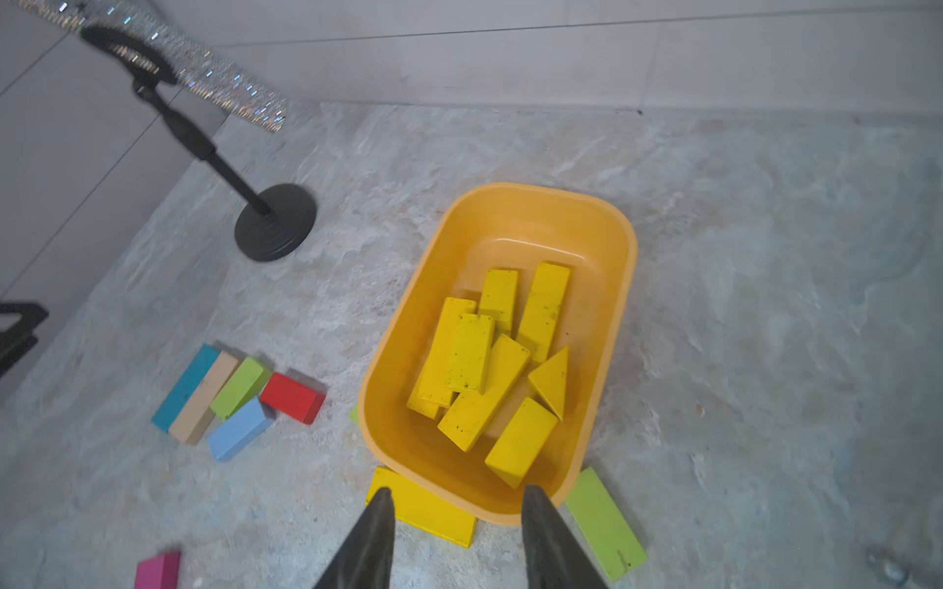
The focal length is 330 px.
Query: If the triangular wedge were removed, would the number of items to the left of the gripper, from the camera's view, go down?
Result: no
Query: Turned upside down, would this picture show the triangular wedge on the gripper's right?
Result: no
